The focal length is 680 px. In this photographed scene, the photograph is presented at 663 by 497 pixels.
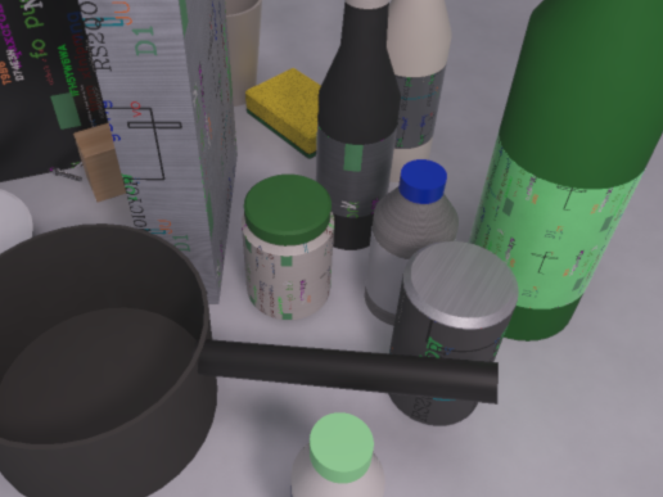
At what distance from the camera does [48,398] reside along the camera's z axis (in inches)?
18.69

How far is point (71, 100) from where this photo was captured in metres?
0.593

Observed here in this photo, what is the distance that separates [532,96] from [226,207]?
278mm

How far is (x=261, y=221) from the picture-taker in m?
0.467

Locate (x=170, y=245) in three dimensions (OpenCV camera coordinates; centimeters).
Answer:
(-11.0, -0.2, 45.7)

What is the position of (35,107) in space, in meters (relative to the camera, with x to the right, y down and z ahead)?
(-0.264, -0.127, 0.585)

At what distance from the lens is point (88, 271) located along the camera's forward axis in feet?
1.629

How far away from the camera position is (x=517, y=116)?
418 millimetres

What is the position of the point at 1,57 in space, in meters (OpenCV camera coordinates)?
(-0.275, -0.160, 0.542)

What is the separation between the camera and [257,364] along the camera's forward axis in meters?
0.393

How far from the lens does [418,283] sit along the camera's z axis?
409 mm

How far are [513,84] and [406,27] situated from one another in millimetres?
146

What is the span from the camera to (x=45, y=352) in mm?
500

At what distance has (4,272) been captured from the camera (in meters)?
0.452
